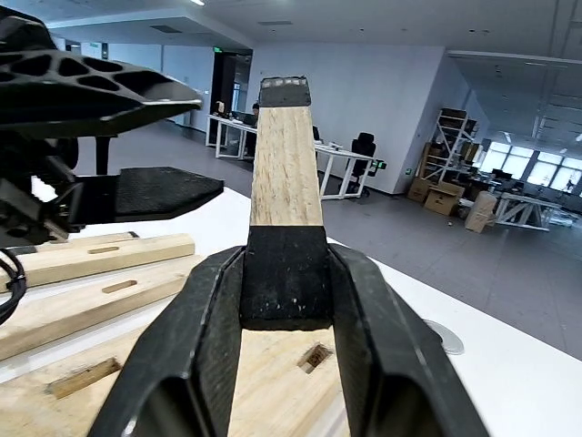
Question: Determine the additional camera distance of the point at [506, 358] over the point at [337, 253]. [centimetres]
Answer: ~24.1 cm

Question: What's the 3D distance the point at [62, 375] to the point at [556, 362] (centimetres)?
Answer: ~50.7 cm

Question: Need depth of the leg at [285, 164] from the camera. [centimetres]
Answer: ~12.0 cm

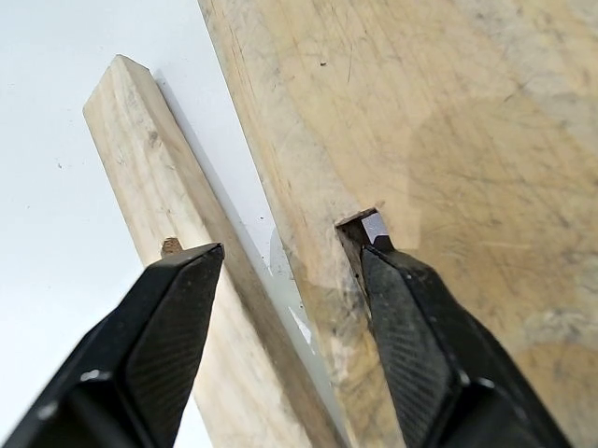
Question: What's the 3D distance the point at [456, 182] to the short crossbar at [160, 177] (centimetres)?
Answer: ~12.6 cm

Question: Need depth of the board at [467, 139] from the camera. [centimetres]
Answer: ~9.9 cm

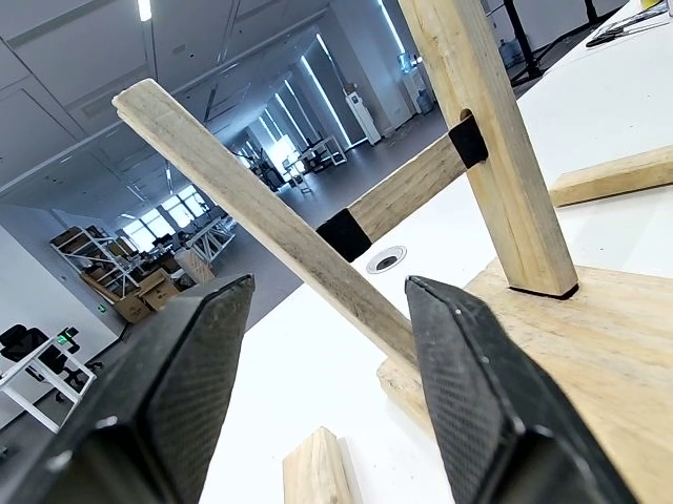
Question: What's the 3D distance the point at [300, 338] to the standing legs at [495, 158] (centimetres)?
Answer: ~28.1 cm

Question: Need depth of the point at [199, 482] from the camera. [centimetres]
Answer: ~6.7 cm

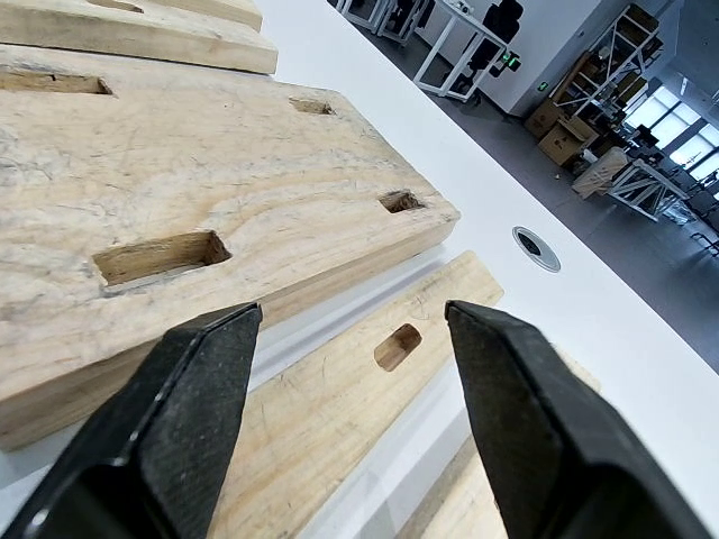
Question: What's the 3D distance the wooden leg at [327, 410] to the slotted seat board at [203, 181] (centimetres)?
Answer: ~9.6 cm

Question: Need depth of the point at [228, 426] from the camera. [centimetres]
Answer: ~8.3 cm

